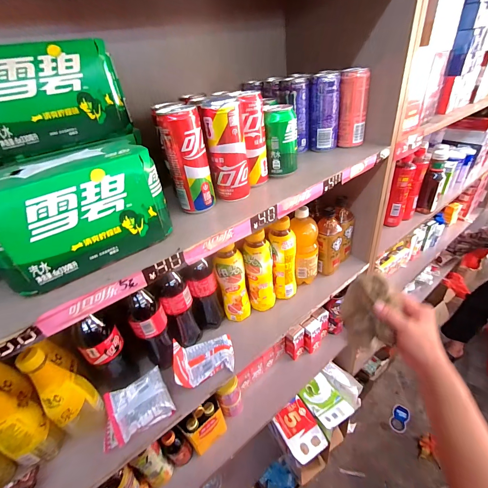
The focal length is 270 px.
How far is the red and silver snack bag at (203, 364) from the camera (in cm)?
54.5
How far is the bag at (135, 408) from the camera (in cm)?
47.7
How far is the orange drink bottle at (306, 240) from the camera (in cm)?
66.3
